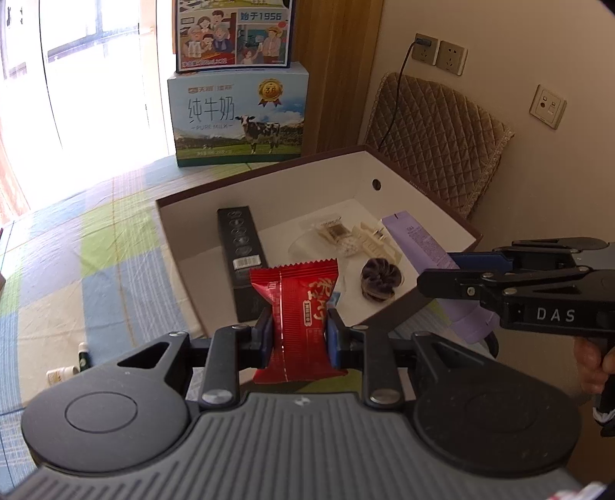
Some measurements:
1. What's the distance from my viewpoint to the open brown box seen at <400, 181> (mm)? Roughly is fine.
426
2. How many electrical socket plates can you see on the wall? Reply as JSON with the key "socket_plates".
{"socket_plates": 3}
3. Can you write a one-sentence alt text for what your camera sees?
A black gripper holds a shiny red packet over an open box on a checked tablecloth, while another gripper holds a purple packet at the right.
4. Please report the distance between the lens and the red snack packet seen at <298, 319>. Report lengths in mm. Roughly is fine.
141
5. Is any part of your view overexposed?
Yes, the area at the upper left is so bright that it is washed out to white.
